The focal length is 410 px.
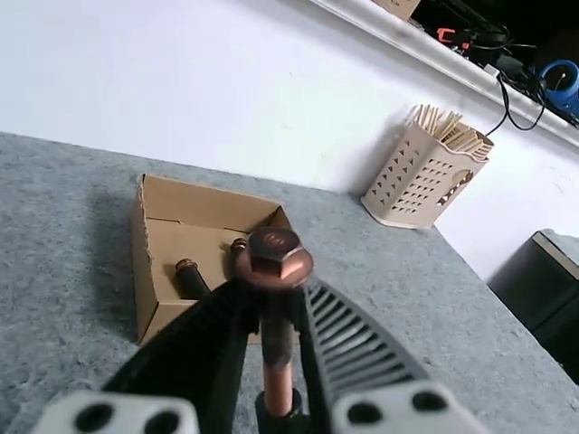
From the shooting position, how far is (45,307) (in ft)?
0.96

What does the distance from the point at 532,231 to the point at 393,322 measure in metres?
0.86

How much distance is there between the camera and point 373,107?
597 millimetres

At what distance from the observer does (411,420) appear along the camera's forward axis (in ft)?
0.23

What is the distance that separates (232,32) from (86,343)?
337 mm

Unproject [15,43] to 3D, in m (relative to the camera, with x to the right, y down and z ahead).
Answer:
(-0.251, -0.158, 0.372)

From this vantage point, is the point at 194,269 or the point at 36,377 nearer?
the point at 36,377

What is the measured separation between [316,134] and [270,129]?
0.244ft

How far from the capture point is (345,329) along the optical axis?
0.331 ft

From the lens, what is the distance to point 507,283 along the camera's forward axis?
1291 mm

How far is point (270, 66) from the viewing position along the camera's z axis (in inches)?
19.24

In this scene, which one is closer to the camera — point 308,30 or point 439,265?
point 308,30

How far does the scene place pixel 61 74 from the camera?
1.330 feet

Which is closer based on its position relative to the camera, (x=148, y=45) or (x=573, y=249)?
(x=148, y=45)

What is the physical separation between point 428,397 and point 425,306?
19.36 inches

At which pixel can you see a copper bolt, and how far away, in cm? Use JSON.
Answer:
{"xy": [273, 260], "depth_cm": 11.6}

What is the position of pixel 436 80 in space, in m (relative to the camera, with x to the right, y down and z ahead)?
(0.219, -0.203, 0.611)

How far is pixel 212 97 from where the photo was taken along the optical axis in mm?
486
